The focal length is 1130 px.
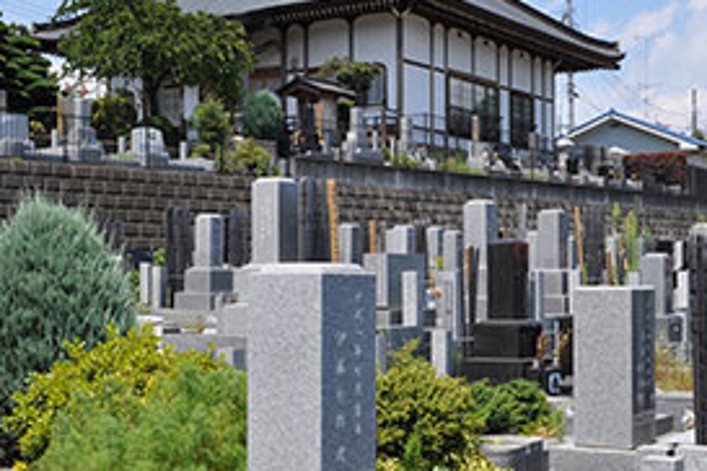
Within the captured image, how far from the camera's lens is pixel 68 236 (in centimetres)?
1017

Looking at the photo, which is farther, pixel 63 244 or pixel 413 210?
pixel 413 210

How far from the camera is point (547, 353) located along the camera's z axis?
557 inches

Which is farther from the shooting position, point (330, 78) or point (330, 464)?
point (330, 78)

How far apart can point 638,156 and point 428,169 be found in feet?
65.1

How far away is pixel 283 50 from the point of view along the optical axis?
37968mm

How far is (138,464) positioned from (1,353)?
11.8ft

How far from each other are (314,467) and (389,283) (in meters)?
10.3

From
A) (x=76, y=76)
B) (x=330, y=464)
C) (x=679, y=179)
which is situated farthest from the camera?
(x=679, y=179)

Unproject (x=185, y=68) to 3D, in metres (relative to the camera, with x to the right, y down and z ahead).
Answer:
(-4.18, -4.18, 29.18)

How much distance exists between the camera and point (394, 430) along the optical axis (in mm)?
9290

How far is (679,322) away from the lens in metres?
16.9

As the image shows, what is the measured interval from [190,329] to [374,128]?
18.0 metres

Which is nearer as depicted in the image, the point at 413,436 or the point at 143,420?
the point at 143,420

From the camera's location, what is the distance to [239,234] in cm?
1803

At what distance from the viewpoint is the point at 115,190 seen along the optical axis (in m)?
23.3

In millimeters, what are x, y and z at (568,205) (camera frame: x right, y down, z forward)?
(6825, -951, 35565)

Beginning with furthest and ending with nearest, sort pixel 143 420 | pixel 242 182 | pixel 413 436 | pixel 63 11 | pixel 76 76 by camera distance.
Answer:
pixel 76 76 > pixel 63 11 > pixel 242 182 > pixel 413 436 > pixel 143 420

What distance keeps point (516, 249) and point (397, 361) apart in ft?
15.5

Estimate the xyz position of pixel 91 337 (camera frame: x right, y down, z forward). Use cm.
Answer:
(-224, 89, 1005)

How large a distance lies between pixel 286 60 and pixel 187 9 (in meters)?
5.63

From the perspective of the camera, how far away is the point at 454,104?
37.7 metres

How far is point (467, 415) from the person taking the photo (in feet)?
31.3
